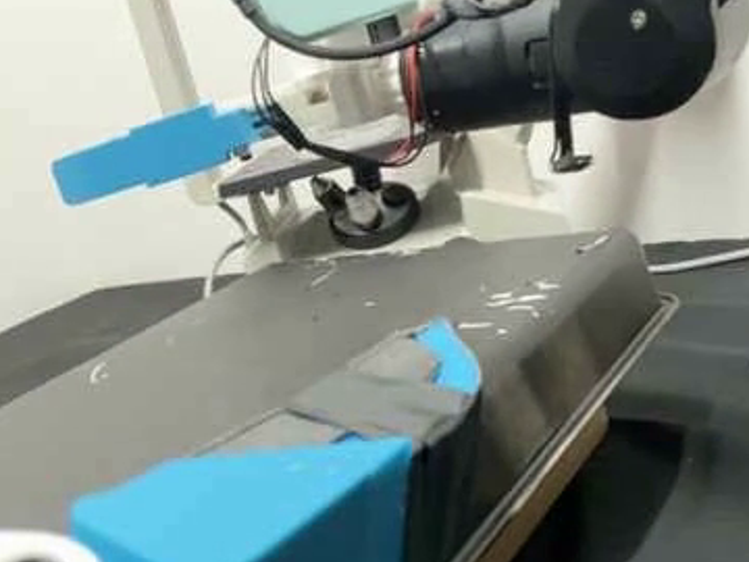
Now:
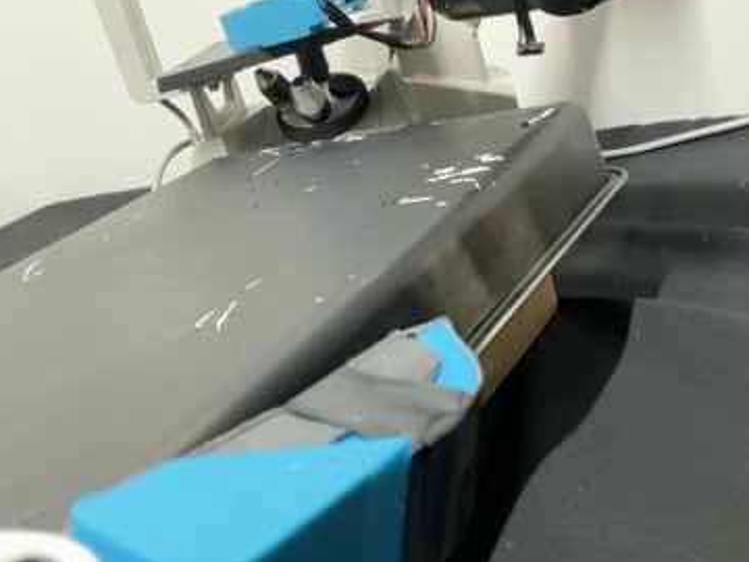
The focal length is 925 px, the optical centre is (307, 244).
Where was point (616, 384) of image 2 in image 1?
[670, 511]
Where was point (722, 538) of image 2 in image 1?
out of view
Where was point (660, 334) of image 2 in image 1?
[712, 461]
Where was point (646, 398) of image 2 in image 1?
[699, 528]
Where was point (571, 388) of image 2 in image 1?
[624, 513]
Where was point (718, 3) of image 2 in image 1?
out of view
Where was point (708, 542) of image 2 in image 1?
out of view
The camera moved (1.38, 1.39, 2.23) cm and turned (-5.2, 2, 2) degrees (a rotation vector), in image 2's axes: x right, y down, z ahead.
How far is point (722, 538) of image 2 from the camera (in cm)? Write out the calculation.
Same point in image 1: out of view, so can't triangulate
Estimated depth: about 30.3 cm
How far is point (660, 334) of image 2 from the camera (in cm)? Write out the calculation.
Same point in image 1: (712, 461)
Lens distortion: small
Without the rotation = (712, 461) rotated by (5.2, -2, -2) degrees = (674, 358)
Shift in y = 358 - 334 = 24 px
Pixels from centre = 358 - 244 = 114 px
Depth = (focal length * move down - pixels from centre * move ahead) / shift = (925 * 1.39 - 114 * 2.23) / 24 = (1285.75 - 254.22) / 24 = 1031.53 / 24 = 43.0 cm
